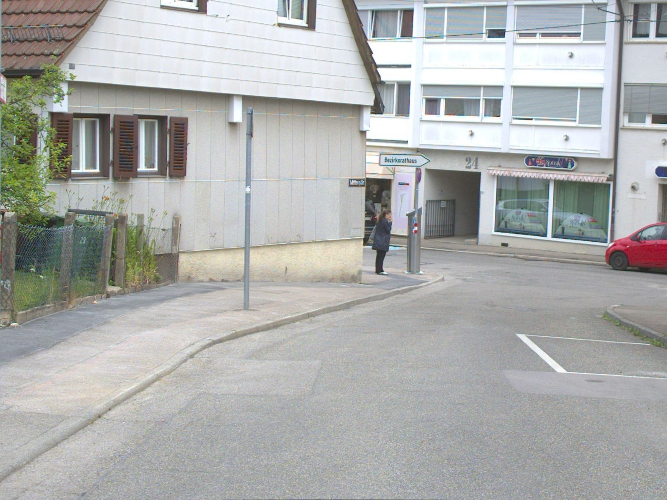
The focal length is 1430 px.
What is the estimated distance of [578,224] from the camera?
57.6 metres

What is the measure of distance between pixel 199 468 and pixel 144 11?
15984 millimetres

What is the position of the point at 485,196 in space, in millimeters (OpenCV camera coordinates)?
(5870, -2052, 55137)

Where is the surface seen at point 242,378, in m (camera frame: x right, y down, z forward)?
(-0.90, 1.26, 14.12)

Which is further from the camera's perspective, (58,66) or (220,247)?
(220,247)

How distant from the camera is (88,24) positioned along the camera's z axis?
22.8 metres

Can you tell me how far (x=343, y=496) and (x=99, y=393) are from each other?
439 centimetres

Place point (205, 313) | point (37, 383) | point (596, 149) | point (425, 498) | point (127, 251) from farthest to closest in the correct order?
1. point (596, 149)
2. point (127, 251)
3. point (205, 313)
4. point (37, 383)
5. point (425, 498)

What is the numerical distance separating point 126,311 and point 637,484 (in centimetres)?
1157

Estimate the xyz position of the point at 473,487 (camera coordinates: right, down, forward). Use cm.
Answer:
(82, 138, 839)

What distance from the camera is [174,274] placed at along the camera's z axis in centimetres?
2514

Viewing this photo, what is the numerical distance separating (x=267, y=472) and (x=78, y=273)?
1052 cm

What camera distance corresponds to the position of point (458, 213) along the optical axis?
53.9 meters

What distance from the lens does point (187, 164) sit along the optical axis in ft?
82.7

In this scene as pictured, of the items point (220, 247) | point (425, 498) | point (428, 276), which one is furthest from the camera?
point (428, 276)

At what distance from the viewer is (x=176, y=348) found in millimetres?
15850

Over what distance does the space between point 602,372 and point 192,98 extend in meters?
11.7

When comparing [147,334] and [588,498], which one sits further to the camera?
[147,334]

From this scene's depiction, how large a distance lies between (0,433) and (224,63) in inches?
656

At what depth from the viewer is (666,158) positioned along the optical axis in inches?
1825

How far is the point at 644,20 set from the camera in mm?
46810

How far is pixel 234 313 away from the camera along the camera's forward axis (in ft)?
68.2
